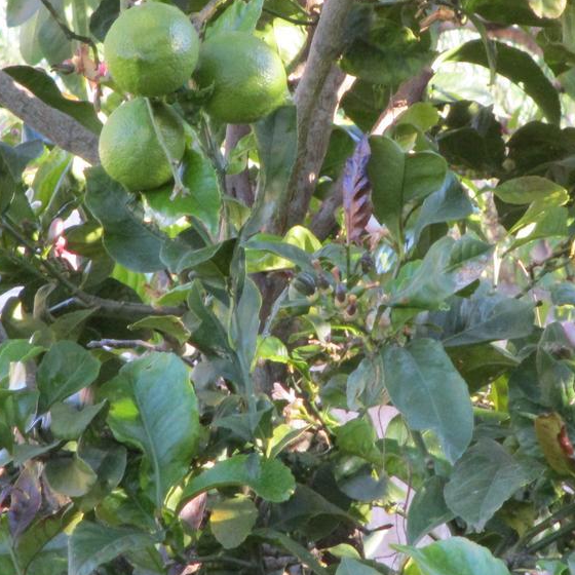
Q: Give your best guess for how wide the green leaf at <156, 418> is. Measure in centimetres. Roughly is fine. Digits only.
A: 6
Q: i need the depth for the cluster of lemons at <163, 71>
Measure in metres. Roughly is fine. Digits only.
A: 0.92
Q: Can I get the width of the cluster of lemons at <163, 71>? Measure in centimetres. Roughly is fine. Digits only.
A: 11
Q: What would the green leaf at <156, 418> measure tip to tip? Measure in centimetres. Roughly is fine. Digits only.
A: 10
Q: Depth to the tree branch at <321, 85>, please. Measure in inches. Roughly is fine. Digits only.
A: 46
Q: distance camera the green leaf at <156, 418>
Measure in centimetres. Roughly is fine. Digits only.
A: 106
